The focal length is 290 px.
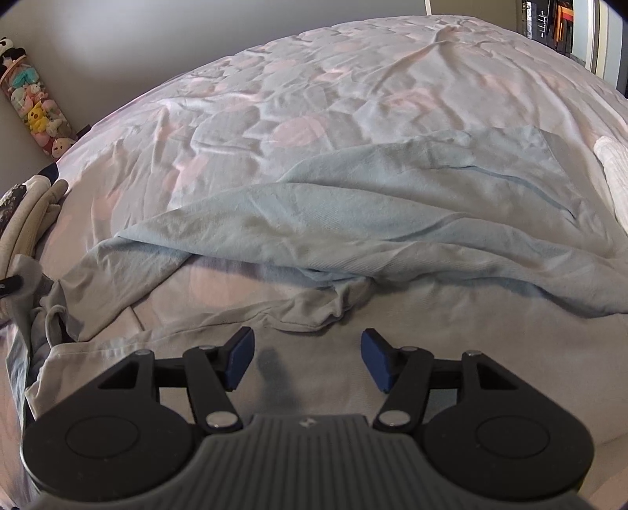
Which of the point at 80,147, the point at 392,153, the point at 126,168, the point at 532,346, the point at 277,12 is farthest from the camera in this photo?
the point at 277,12

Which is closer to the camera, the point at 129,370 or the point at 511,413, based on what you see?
the point at 511,413

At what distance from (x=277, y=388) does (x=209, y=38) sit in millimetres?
1833

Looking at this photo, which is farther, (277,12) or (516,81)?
(277,12)

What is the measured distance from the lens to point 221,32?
123.3 cm

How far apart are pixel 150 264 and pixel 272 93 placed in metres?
0.343

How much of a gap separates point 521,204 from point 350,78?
12.96 inches

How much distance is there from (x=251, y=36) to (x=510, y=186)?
1710mm

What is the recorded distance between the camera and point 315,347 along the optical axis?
17.0 centimetres

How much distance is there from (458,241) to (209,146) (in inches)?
13.64

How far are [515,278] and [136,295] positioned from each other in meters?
0.299

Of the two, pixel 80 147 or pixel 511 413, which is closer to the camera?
pixel 511 413

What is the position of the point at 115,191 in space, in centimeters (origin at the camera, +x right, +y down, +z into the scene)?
(-30.6, -11.6, 38.3)

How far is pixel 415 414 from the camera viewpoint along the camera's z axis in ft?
0.198

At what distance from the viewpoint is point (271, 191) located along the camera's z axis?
0.753 ft

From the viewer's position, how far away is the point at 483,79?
1.029ft

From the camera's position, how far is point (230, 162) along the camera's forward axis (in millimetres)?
327

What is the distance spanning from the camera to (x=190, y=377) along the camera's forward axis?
0.076 meters

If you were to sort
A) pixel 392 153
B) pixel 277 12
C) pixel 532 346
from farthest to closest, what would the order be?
pixel 277 12 > pixel 392 153 > pixel 532 346

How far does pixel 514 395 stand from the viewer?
5.7 cm

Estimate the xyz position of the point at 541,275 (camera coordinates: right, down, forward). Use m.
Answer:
(0.136, 0.007, 0.132)

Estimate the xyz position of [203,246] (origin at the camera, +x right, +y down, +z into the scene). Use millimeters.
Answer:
(-84, -14, 224)

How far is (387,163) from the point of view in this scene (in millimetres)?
225
